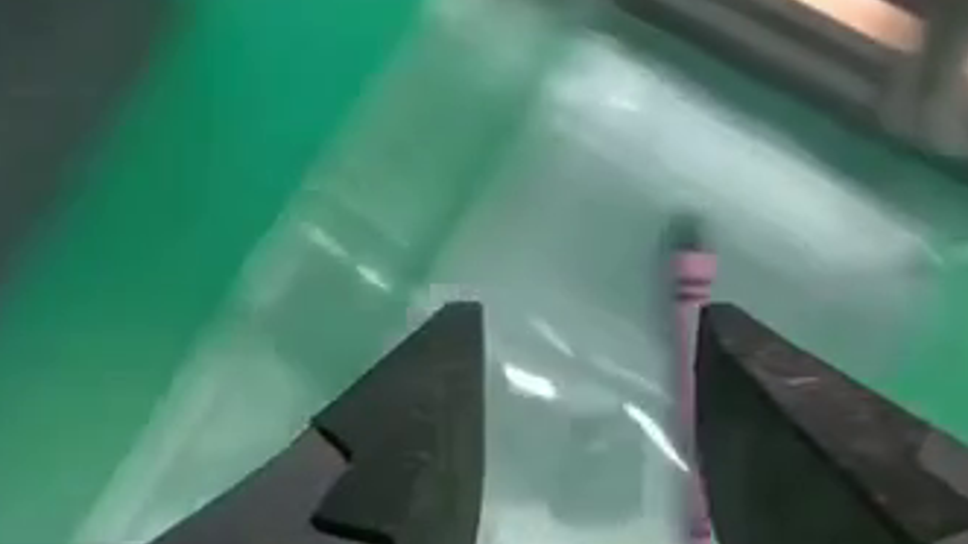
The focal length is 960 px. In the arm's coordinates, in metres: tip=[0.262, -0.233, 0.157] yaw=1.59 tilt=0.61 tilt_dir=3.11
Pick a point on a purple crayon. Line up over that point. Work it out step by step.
Purple crayon: pixel (694, 261)
Spot straight below the gripper: (531, 406)
Gap right in the image ≈ 0.047 m
Gap up in the image ≈ 0.040 m
Image right, in the arm's axes = (cos(yaw), sin(yaw)) = (cos(1.59), sin(1.59)) = (-0.019, 1.000)
Image up, in the arm's axes = (-sin(yaw), cos(yaw)) = (-1.000, -0.019)
Move = gap right × image right + gap up × image up = 0.047 × (-0.019, 1.000) + 0.040 × (-1.000, -0.019) = (-0.041, 0.046) m
New position = tip + move = (0.262, -0.233) + (-0.041, 0.046) = (0.221, -0.187) m
Distance to move = √((-0.041)² + 0.046²) = 0.062 m
Already lined up (within 0.02 m)? 0.062 ≥ 0.02, so no
